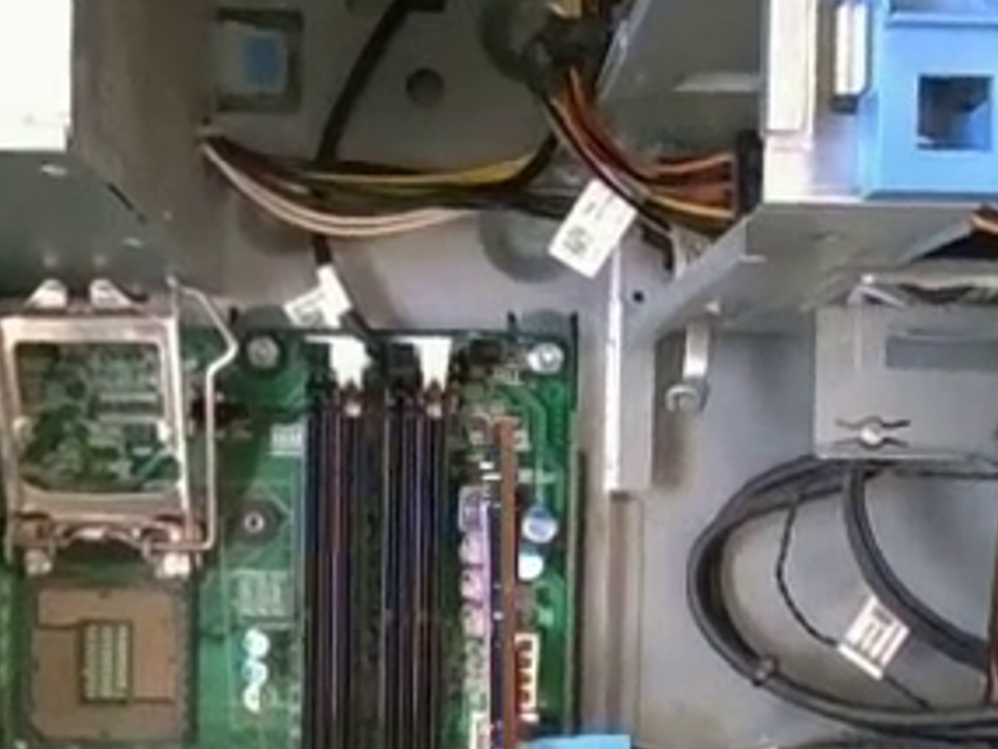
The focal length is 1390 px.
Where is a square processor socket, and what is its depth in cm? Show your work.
Position in the image: (113, 649)
Edge pixels: (33, 660), (191, 666)
Apparent size = sqrt((191 - 33)^2 + (666 - 660)^2) = 158 px
True size ≈ 4.1 cm
Distance from the camera = focal length * true size / apparent size = 1390 * 4.1 / 158 = 36.1 cm
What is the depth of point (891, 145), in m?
0.20
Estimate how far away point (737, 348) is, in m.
0.36
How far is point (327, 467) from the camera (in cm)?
35.0
